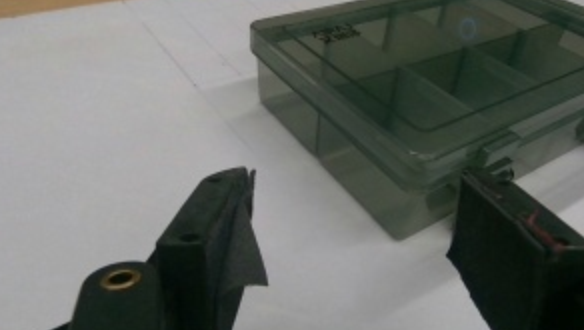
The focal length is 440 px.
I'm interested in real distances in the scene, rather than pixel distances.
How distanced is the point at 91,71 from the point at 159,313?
259mm

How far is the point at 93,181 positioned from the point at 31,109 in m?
0.08

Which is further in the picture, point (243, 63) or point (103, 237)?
point (243, 63)

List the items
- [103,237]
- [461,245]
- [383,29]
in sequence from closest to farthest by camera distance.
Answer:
[461,245] → [103,237] → [383,29]

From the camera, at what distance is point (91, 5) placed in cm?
36.0

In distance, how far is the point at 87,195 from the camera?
0.20 metres

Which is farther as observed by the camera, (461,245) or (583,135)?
(583,135)

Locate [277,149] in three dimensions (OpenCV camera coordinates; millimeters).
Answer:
(-8, -8, 230)

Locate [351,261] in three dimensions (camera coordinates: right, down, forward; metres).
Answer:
(0.024, 0.039, 0.176)

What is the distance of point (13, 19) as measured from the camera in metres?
0.34

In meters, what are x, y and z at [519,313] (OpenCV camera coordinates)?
(0.040, 0.026, 0.074)

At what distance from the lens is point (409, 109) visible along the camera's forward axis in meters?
0.21

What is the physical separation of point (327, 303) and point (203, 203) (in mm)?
93

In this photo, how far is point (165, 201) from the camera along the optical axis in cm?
19.8

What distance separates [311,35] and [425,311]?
147mm

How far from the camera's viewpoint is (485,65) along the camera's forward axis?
22.8 cm

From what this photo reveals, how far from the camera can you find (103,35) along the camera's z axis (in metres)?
0.32

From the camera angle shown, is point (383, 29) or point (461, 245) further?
point (383, 29)

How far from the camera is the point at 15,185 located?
0.664ft

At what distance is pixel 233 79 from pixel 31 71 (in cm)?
12.5

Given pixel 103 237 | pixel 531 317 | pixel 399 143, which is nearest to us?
pixel 531 317

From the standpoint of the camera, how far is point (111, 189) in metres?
0.20
